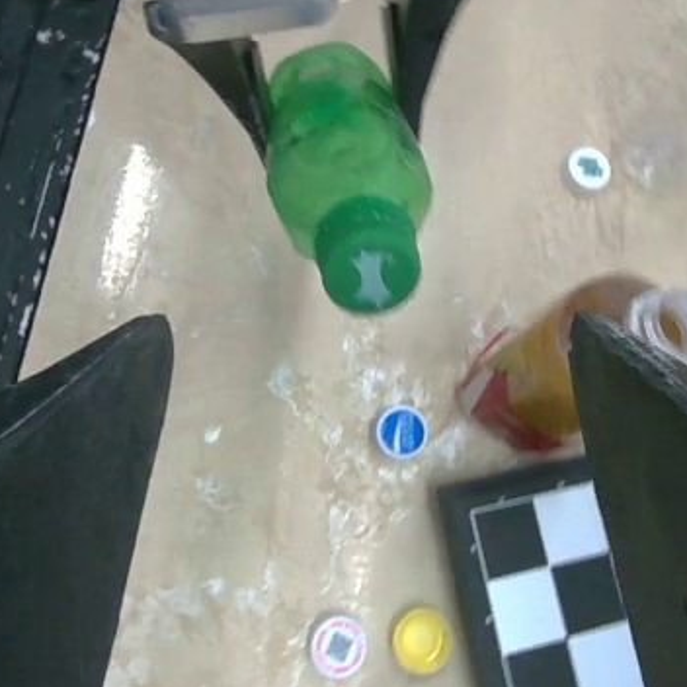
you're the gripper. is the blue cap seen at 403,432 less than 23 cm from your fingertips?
Nope
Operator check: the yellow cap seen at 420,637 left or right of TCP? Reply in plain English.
Right.
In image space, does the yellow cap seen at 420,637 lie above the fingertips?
Nope.
